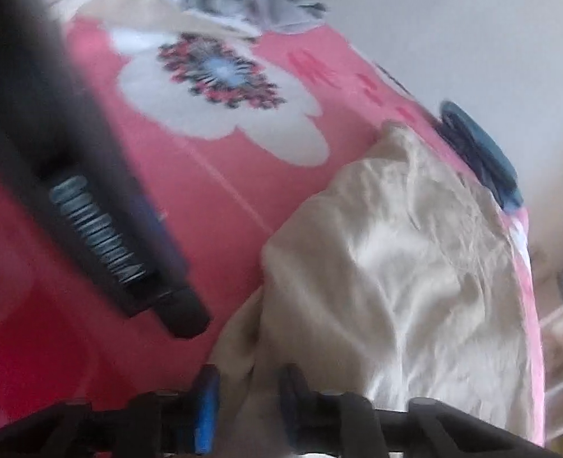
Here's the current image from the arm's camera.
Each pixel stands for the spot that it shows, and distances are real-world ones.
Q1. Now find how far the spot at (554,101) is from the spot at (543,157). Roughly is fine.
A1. approx. 9 inches

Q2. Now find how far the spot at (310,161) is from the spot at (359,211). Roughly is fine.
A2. approx. 4 inches

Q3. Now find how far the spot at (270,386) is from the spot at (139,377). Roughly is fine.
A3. approx. 2 inches

